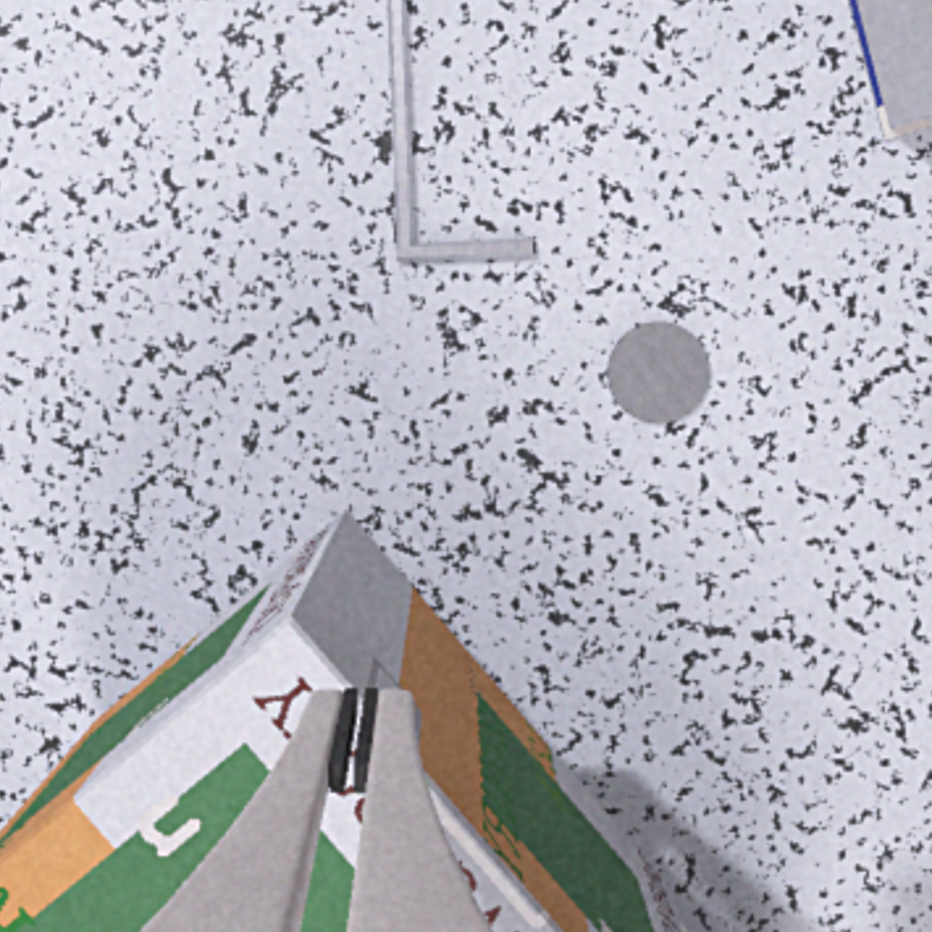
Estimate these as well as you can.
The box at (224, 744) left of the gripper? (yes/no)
yes
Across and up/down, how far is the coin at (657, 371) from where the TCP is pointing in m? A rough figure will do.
0.06 m right, 0.04 m up
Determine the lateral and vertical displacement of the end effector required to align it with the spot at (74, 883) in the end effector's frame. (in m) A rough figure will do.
0.05 m left, 0.04 m down
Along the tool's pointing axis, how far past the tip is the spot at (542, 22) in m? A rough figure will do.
about 0.10 m
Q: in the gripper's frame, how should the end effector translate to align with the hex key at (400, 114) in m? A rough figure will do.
0.00 m right, 0.10 m up
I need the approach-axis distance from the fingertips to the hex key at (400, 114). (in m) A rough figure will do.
about 0.09 m
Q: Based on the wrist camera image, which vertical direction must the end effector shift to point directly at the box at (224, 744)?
down
